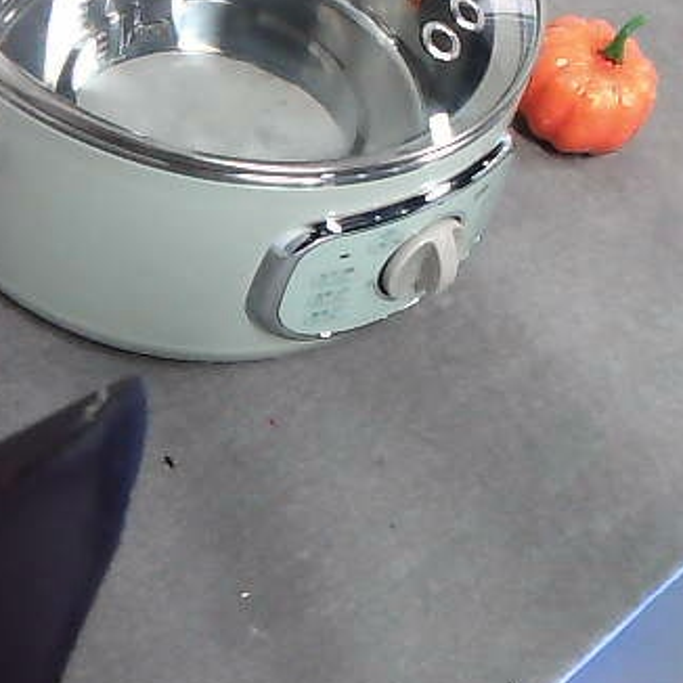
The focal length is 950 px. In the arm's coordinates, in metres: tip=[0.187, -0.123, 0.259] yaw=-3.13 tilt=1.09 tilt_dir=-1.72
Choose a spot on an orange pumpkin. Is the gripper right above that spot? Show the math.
Orange pumpkin: pixel (587, 99)
Going straight down, the gripper lands: below the picture
Error right in the picture: about 0.131 m
Error up in the picture: about 0.323 m
Picture right, in the arm's axes = (cos(yaw), sin(yaw)) = (cos(-3.13), sin(-3.13)) = (-1.000, -0.012)
Picture up, in the arm's axes = (-sin(yaw), cos(yaw)) = (0.012, -1.000)
Move = error right * picture right + error up * picture up = 0.131 * (-1.000, -0.012) + 0.323 * (0.012, -1.000) = (-0.127, -0.325) m
Target = tip + move = (0.187, -0.123) + (-0.127, -0.325) = (0.060, -0.448) m
Length of the move = sqrt((-0.127)^2 + (-0.325)^2) = 0.349 m
Lined up (within 0.02 m)? 0.349 >= 0.02, so no
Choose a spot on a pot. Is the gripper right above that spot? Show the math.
Pot: pixel (210, 21)
Going straight down, the gripper lands: below the picture
Error right in the picture: about -0.072 m
Error up in the picture: about 0.323 m
Picture right, in the arm's axes = (cos(yaw), sin(yaw)) = (cos(-3.13), sin(-3.13)) = (-1.000, -0.012)
Picture up, in the arm's axes = (-sin(yaw), cos(yaw)) = (0.012, -1.000)
Move = error right * picture right + error up * picture up = -0.072 * (-1.000, -0.012) + 0.323 * (0.012, -1.000) = (0.076, -0.322) m
Target = tip + move = (0.187, -0.123) + (0.076, -0.322) = (0.263, -0.445) m
Length of the move = sqrt(0.076^2 + (-0.322)^2) = 0.331 m
Lined up (within 0.02 m)? 0.331 >= 0.02, so no
